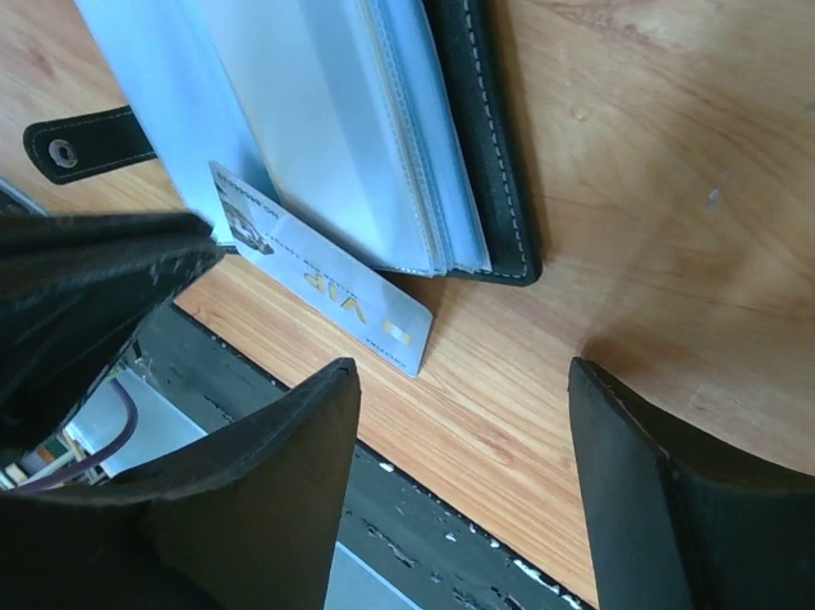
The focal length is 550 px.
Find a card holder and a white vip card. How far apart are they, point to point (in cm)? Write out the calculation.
Card holder: pixel (489, 114), depth ≈ 11.6 cm
White vip card: pixel (315, 269), depth ≈ 18.0 cm
Difference in the image plane ≈ 6.1 cm
Depth difference = 18.0 − 11.6 = 6.4 cm
Total distance = √(difference in the image plane² + depth difference²) = √(6.1² + 6.4²) = 8.8 cm
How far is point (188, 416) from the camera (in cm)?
38.1
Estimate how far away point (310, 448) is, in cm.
10.0
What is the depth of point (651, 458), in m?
0.079
